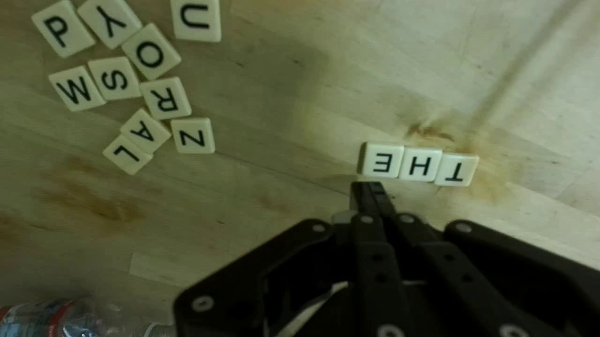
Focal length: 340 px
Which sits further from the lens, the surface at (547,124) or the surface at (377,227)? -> surface at (547,124)
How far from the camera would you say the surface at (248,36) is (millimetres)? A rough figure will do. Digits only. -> 146
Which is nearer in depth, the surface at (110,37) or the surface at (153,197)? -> surface at (110,37)
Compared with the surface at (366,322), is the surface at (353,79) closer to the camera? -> No.
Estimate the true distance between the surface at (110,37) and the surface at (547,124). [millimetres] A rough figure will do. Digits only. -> 200
